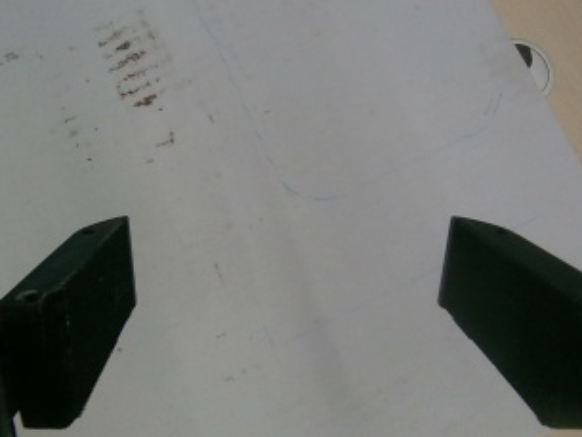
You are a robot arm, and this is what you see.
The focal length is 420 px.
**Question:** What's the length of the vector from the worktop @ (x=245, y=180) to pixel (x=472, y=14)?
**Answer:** 8.2 in

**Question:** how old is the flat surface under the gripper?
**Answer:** can't tell from a photo

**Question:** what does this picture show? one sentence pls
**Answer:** An open black two-finger gripper over a scuffed white sheet-like surface with brown marks and thin bluish lines, with a light wood-coloured surface showing at the right.

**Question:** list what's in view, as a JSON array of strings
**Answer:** ["two black gripper fingers", "white surface with brown marks and faint lines", "light wood-coloured surface", "round black and white item partly hidden at the edge"]

